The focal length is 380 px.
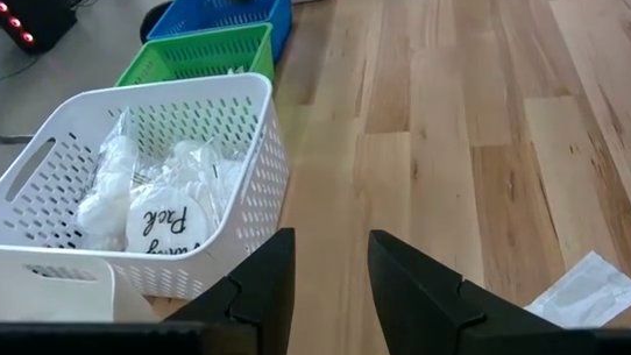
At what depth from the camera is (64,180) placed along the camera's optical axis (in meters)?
0.299

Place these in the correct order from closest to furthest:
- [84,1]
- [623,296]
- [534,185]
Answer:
[623,296], [534,185], [84,1]

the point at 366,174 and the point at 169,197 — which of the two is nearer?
the point at 169,197

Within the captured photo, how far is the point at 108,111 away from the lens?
312 mm

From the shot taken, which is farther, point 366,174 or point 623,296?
point 366,174

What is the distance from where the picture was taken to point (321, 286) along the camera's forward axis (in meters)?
0.247

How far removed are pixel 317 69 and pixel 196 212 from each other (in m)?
0.224

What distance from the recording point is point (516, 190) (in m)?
0.261

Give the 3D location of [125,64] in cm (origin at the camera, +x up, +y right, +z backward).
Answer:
(74.6, -126.1, -244.9)

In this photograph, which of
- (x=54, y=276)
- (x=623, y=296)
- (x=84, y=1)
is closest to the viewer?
(x=623, y=296)

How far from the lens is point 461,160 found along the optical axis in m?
0.288

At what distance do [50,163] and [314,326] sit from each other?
24.2 cm

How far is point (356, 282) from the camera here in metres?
0.243

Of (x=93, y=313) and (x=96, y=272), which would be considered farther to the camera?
(x=93, y=313)

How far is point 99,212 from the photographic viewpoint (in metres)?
0.251

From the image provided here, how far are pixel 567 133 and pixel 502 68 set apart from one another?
90 millimetres

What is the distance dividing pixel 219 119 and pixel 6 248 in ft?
0.535

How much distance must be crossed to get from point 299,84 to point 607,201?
0.276 meters

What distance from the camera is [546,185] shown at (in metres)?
0.258

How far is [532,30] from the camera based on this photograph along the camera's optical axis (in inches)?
14.37

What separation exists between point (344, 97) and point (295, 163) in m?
0.089

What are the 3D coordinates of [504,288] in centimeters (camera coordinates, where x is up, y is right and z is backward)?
(-6.4, 11.0, -22.1)

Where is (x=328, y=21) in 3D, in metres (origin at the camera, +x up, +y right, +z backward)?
(0.189, 0.016, -0.463)
